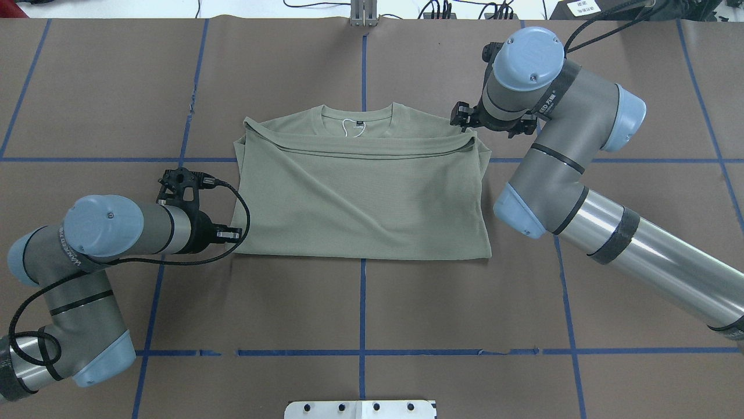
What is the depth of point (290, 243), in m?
0.82
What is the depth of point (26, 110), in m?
0.93
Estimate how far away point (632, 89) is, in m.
0.97
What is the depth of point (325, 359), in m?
0.76
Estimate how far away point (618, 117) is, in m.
0.49
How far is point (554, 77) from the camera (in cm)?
50.4
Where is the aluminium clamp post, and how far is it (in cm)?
(363, 12), 99.0 cm
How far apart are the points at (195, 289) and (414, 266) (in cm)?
43.4
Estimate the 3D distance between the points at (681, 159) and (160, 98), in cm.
119.2
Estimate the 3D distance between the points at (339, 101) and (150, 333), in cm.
62.1
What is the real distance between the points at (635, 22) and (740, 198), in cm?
50.5
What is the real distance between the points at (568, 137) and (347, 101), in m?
0.56
